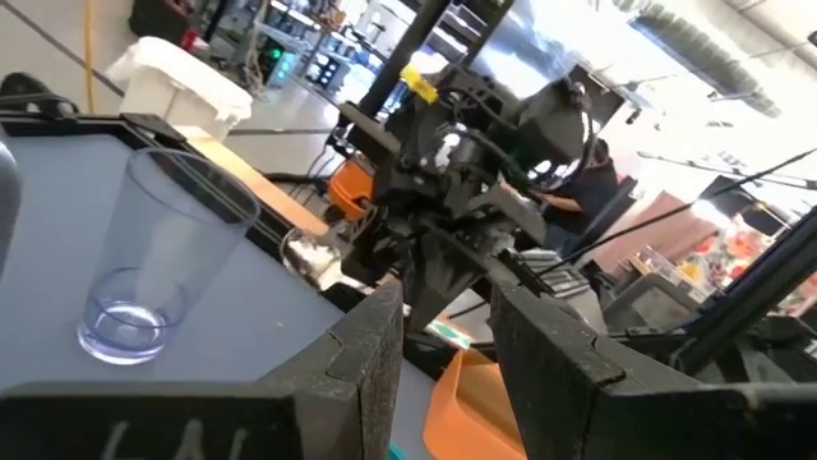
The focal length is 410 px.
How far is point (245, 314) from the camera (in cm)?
42.9
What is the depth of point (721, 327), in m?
0.45
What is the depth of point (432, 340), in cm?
55.5
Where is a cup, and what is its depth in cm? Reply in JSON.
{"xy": [194, 187], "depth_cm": 30.3}
